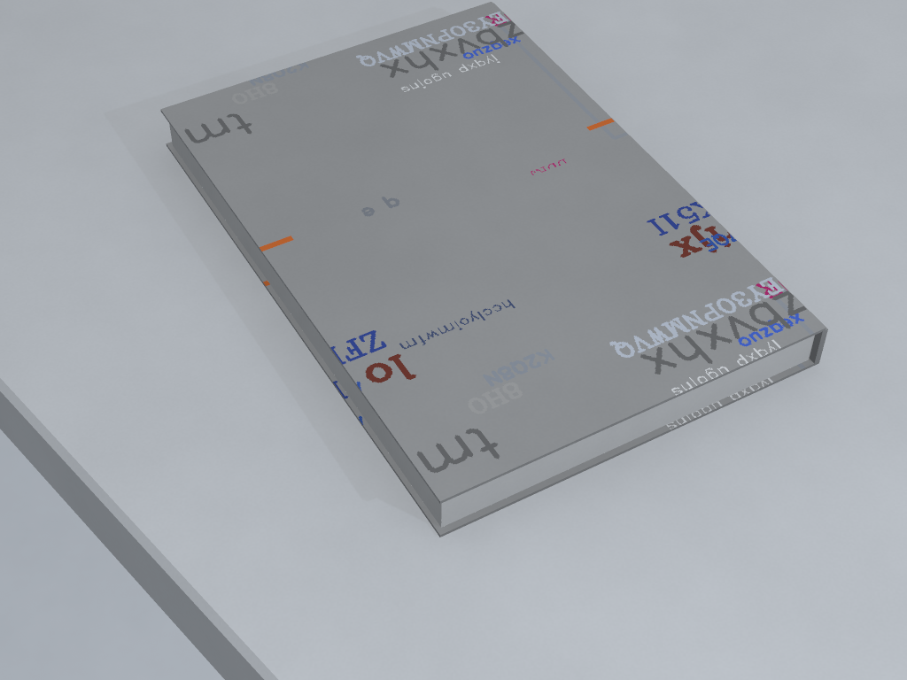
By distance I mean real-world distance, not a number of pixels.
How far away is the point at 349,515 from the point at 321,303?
0.219 ft

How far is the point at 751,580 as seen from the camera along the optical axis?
398mm

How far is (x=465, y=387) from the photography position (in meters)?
0.422

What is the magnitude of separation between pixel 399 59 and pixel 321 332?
12.9cm

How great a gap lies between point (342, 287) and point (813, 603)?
15.8cm

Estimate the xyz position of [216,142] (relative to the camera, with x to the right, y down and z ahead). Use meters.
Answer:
(-0.075, -0.063, 0.493)

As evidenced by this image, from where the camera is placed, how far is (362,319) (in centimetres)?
44.0

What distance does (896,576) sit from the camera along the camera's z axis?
39.9cm

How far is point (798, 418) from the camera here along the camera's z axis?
43.6cm

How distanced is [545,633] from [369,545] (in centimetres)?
5.2

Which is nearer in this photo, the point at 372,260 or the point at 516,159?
the point at 372,260

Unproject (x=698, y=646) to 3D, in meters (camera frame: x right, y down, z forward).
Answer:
(0.061, 0.076, 0.384)

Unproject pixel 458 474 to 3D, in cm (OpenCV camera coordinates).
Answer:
(0.1, 3.5, 40.2)

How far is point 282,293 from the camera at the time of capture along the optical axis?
1.512ft

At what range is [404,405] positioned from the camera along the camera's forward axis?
41.8 cm

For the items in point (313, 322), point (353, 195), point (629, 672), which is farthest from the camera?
point (353, 195)

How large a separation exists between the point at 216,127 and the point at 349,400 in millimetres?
115

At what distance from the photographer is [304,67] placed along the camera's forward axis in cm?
52.1

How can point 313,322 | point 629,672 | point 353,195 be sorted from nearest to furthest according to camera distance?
point 629,672
point 313,322
point 353,195

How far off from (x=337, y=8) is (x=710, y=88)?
0.459ft

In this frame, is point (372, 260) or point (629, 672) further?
point (372, 260)

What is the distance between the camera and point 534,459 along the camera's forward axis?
405mm

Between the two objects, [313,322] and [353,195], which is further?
[353,195]
